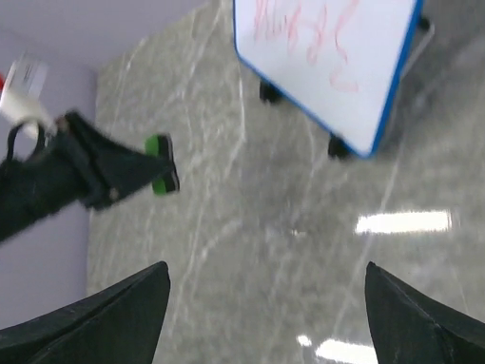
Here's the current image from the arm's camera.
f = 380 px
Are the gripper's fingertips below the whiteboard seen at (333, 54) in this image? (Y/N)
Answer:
Y
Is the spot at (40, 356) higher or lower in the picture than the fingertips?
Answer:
lower
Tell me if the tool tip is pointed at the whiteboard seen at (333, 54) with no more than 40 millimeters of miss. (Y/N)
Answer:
N
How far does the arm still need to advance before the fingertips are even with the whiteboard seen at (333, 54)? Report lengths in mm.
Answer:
about 311 millimeters
